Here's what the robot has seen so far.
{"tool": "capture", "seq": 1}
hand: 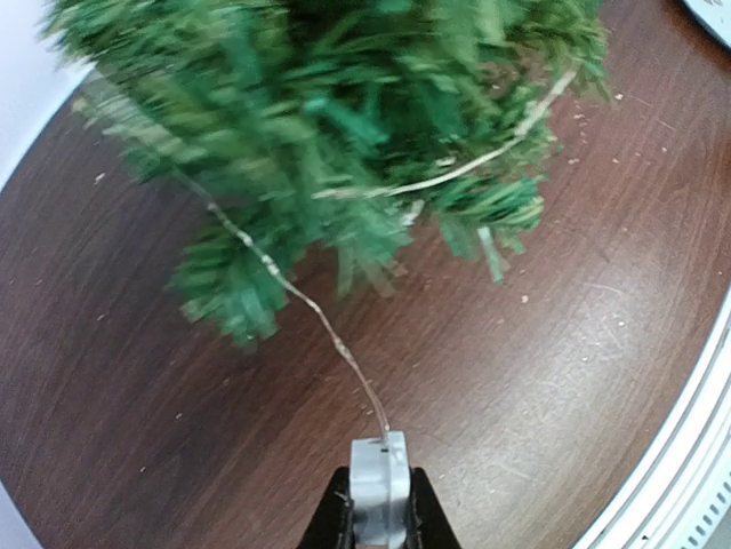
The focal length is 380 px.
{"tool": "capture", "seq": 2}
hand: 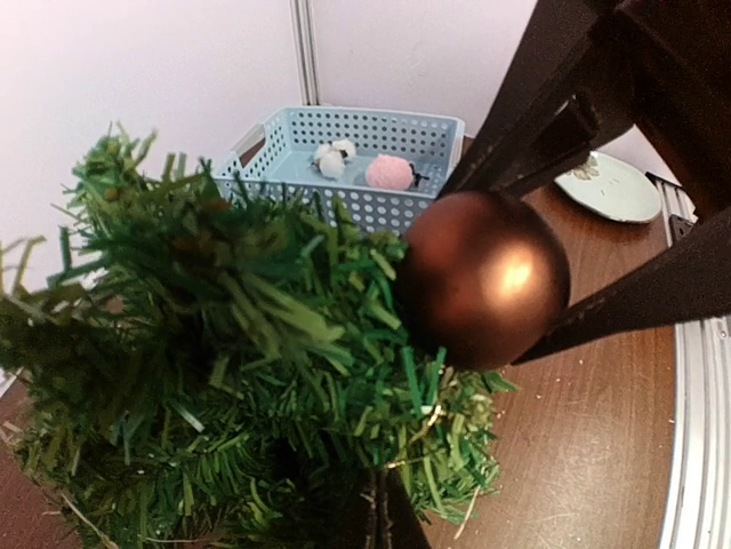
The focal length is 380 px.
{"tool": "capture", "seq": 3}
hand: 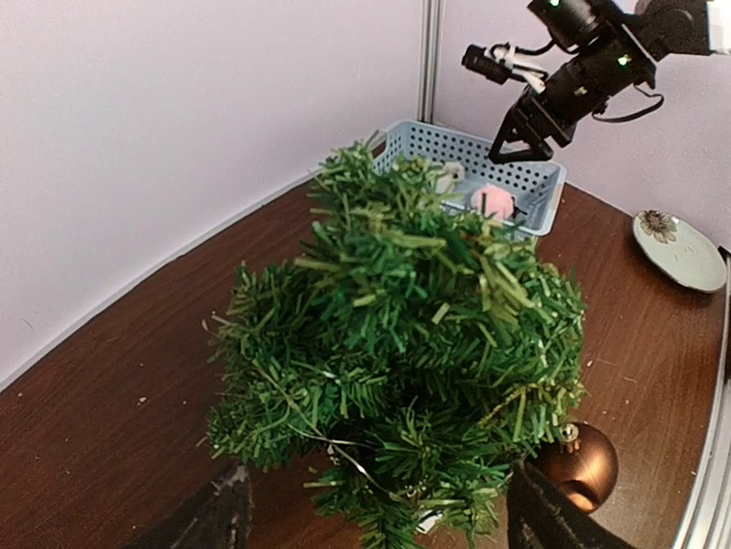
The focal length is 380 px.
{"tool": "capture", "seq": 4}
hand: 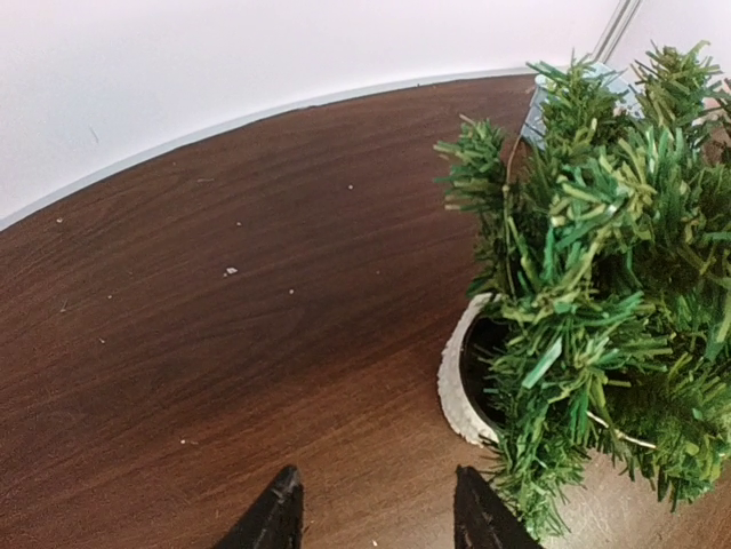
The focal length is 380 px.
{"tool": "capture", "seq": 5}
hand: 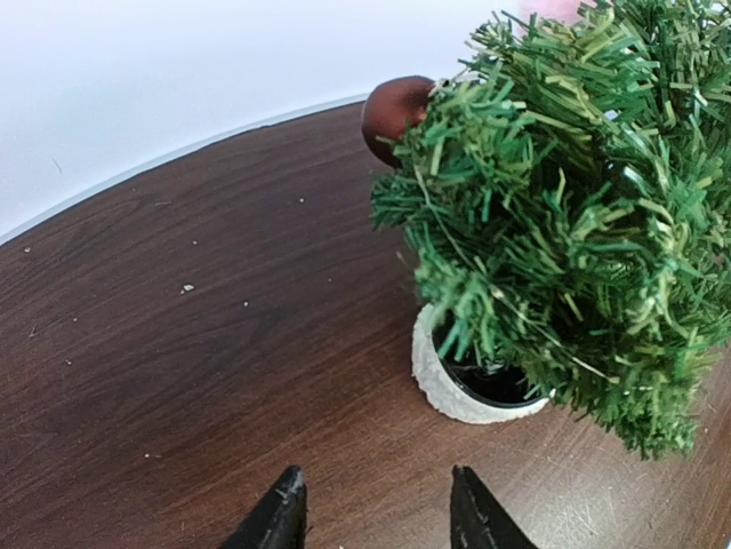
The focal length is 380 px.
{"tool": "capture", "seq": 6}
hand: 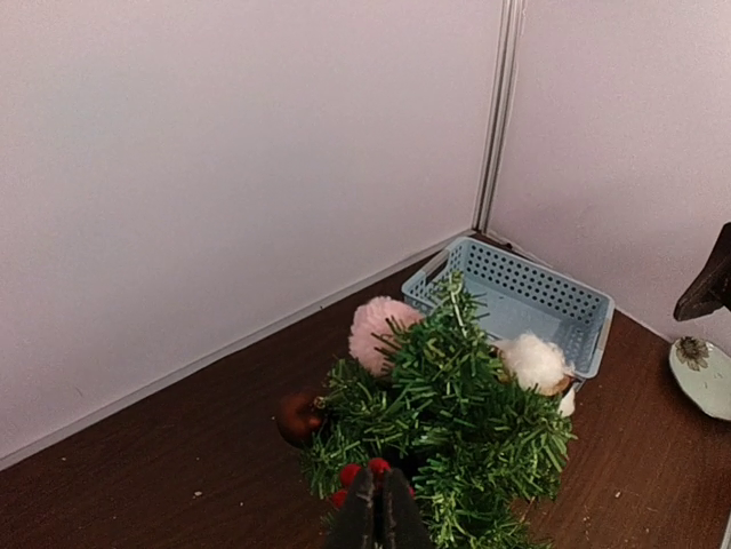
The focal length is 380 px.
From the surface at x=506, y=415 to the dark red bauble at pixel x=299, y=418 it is 15 cm.
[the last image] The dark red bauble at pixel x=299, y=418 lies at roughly 26 cm from the camera.
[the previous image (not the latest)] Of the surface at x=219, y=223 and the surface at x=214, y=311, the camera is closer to the surface at x=214, y=311.
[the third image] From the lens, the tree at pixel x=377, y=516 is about 16 cm away.
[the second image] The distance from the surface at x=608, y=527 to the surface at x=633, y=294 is 30 cm.
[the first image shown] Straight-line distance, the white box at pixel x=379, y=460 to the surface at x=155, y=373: 25 cm.
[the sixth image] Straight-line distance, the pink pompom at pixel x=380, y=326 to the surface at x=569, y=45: 70 cm.
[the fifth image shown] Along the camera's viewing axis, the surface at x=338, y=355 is 29 cm out.
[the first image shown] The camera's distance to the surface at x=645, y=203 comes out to 26 cm.
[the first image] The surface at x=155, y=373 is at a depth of 27 cm.
